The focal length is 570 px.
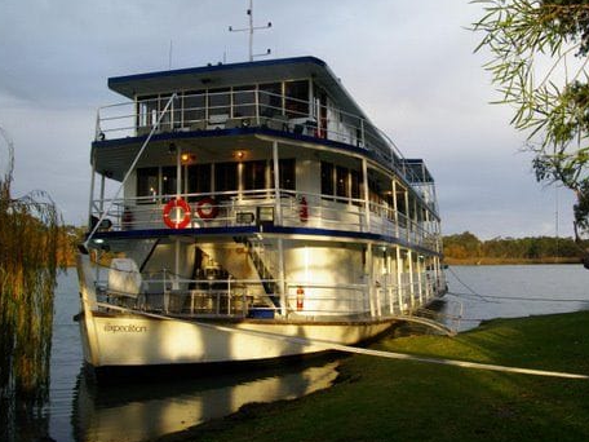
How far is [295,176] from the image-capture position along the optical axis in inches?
669

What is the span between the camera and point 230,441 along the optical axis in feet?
25.2

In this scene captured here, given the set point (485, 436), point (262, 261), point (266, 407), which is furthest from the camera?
point (262, 261)

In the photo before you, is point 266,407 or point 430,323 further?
point 430,323

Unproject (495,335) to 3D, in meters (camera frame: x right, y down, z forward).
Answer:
(5.47, 3.11, 15.25)

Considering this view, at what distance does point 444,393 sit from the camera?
9.08m

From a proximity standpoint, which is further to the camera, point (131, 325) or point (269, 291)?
point (269, 291)

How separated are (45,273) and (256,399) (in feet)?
15.4

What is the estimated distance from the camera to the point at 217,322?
13.0 m

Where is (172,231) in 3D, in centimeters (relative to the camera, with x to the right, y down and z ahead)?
(-301, 27, 1436)

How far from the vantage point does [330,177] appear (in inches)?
701

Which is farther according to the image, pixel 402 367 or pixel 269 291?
pixel 269 291

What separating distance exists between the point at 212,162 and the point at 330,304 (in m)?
5.53

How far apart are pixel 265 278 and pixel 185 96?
5856mm

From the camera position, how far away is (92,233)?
46.0 feet

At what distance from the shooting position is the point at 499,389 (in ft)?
29.7

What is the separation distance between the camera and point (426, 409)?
8196mm

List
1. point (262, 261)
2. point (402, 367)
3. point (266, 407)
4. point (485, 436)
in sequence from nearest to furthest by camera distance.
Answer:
point (485, 436)
point (266, 407)
point (402, 367)
point (262, 261)

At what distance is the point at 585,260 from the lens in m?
38.5

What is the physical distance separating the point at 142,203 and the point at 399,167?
495 inches

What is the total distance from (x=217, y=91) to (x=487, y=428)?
13.7 m

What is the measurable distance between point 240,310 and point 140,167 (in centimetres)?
636

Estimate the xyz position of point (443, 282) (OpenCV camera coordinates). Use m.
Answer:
(9.33, 3.83, 35.19)
